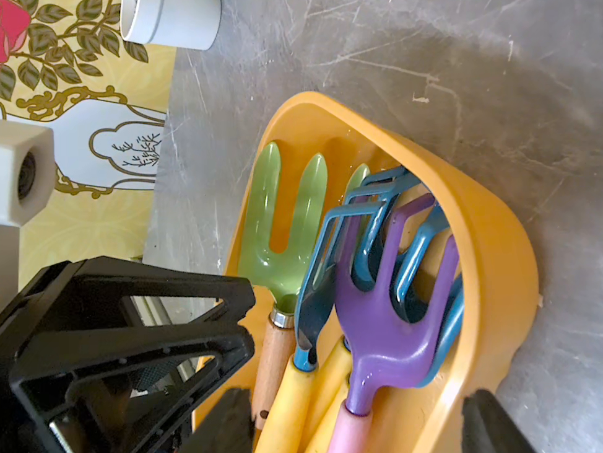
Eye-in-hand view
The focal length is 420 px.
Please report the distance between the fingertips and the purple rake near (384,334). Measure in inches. Around 4.3 inches to the purple rake near (384,334).
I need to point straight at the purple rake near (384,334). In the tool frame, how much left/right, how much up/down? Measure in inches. It's 0.6 inches to the right and 2.6 inches down.
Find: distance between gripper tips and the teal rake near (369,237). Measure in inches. About 4.9 inches straight-line.
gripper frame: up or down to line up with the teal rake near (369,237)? In the end effector's frame, pointing straight at the teal rake near (369,237) requires the gripper to move down.
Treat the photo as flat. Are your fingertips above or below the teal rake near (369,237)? The fingertips appear below the teal rake near (369,237) in the photo.
